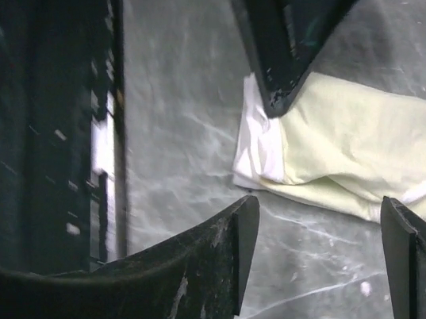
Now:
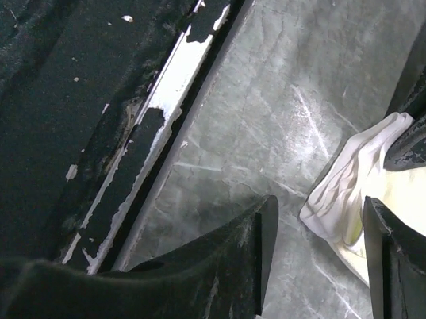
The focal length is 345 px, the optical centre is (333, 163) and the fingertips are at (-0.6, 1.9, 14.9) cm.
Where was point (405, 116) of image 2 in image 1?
[249, 74]
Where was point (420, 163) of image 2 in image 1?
[289, 94]
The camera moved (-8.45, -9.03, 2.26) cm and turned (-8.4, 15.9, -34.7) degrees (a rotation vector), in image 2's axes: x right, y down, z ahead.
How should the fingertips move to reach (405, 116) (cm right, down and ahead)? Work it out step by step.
In image 1: (249, 74)
Lens distortion: small
With the camera's turn undone = (249, 74) rotated by (8.4, -15.9, 34.7) degrees = (231, -59)
Disparity in y = -59 - 116 = -175 px
Pixels from centre = -59 - 163 = -222 px
Depth = (focal length × move down - pixels from centre × move ahead) / disparity = (345 × (-9.03) - (-222) × 2.26) / (-175) = (-3115.35 - (-501.72)) / (-175) = -2613.63 / (-175) = 14.9 cm
Right of the camera = (x - centre x) × depth / focal length = (405 - 333) × 14.9 / 345 = 3.1 cm
Down from the camera = (y - centre y) × depth / focal length = (116 - 163) × 14.9 / 345 = -2.0 cm
From the fingertips = (right, down, depth) - fingertips = (3.1, -2.0, 14.9) - (-0.6, 1.9, 14.9) = (3.7, -3.9, 0.0) cm
Between the fingers? no
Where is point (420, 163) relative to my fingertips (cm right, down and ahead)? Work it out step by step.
In image 1: (289, 94)
Lens distortion: small
With the camera's turn undone = (289, 94) rotated by (8.4, -15.9, 34.7) degrees = (257, -8)
Disparity in y = -8 - 163 = -171 px
Pixels from centre = -8 - 163 = -171 px
Depth = (focal length × move down - pixels from centre × move ahead) / disparity = (345 × (-9.03) - (-171) × 2.26) / (-171) = (-3115.35 - (-386.46)) / (-171) = -2728.89 / (-171) = 16.0 cm
Right of the camera = (x - centre x) × depth / focal length = (420 - 333) × 16.0 / 345 = 4.0 cm
Down from the camera = (y - centre y) × depth / focal length = (163 - 163) × 16.0 / 345 = 0.0 cm
From the fingertips = (right, down, depth) - fingertips = (4.0, 0.0, 16.0) - (-0.6, 1.9, 14.9) = (4.6, -1.9, 1.1) cm
Between the fingers? no
